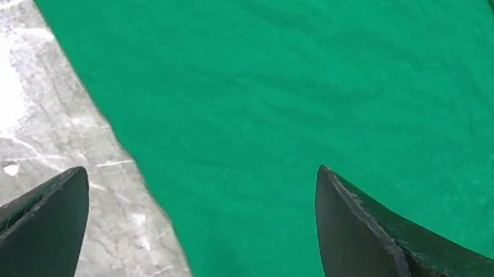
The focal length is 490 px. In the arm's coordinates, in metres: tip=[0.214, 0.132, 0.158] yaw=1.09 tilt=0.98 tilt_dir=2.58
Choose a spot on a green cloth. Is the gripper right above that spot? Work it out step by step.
Green cloth: at (370, 0)
Where the gripper would land: (179, 175)
Gap right in the picture ≈ 0.123 m
Gap up in the picture ≈ 0.114 m
Picture right, in the arm's axes = (cos(yaw), sin(yaw)) = (cos(1.09), sin(1.09)) = (0.462, 0.887)
Picture up, in the arm's axes = (-sin(yaw), cos(yaw)) = (-0.887, 0.462)
Move = gap right × picture right + gap up × picture up = 0.123 × (0.462, 0.887) + 0.114 × (-0.887, 0.462) = (-0.044, 0.162) m
Goal = tip + move = (0.214, 0.132) + (-0.044, 0.162) = (0.170, 0.294) m
Distance to move = √((-0.044)² + 0.162²) = 0.168 m
Lined up (within 0.02 m)? 0.168 ≥ 0.02, so no
